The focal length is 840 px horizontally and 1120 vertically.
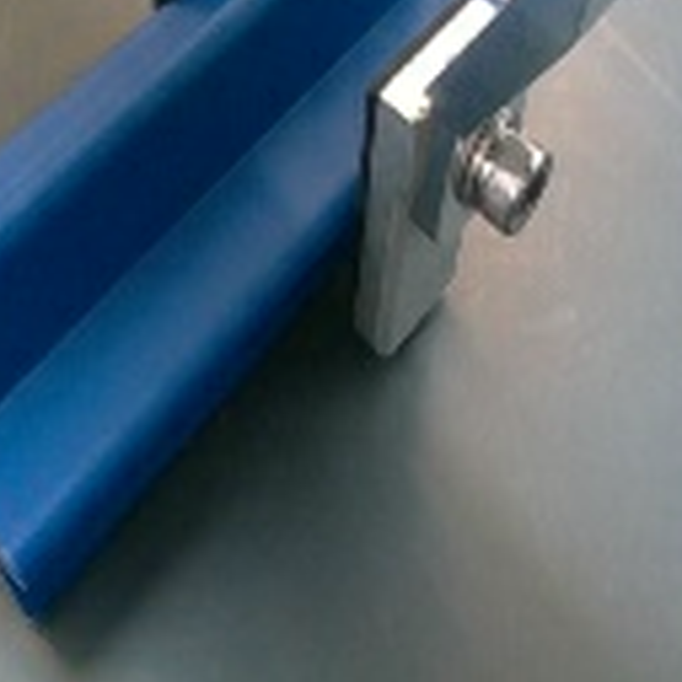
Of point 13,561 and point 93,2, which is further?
point 93,2

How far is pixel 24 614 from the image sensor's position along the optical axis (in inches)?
4.62

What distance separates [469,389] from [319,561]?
3.5 cm

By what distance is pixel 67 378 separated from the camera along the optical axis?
0.120m

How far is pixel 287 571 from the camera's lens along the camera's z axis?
0.412 ft

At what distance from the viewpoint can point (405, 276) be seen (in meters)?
0.134

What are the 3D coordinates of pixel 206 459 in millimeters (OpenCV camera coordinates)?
(-22, 14, 133)

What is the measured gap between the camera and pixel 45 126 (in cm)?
12.3

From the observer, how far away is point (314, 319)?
14.6cm

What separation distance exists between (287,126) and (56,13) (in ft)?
0.210

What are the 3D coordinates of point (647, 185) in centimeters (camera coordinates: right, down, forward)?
(5.7, -2.2, 16.5)

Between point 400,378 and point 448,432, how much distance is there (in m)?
0.011

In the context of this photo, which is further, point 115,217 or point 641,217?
point 641,217

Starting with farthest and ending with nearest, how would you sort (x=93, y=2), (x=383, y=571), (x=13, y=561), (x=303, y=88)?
(x=93, y=2), (x=303, y=88), (x=383, y=571), (x=13, y=561)

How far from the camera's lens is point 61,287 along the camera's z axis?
0.121 metres

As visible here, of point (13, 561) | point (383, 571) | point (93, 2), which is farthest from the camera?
point (93, 2)

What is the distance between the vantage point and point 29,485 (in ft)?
0.365

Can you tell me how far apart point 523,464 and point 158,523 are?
0.191ft

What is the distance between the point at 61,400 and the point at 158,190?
3.0 cm

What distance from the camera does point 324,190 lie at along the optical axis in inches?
5.45

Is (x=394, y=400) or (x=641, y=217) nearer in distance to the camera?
(x=394, y=400)

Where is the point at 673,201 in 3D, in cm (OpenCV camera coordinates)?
(6.2, -2.0, 16.4)
